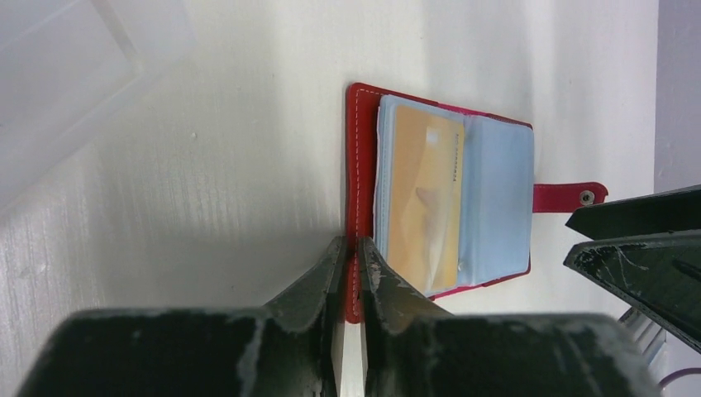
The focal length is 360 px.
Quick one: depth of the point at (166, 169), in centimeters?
Roughly 10.8 centimeters.
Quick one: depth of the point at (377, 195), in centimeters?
Roughly 15.2 centimeters.
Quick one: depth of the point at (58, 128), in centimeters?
Roughly 9.2 centimeters.
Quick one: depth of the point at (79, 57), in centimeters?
Roughly 9.4 centimeters.
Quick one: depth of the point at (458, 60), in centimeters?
Roughly 19.6 centimeters.
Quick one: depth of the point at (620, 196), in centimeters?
Roughly 38.5 centimeters.
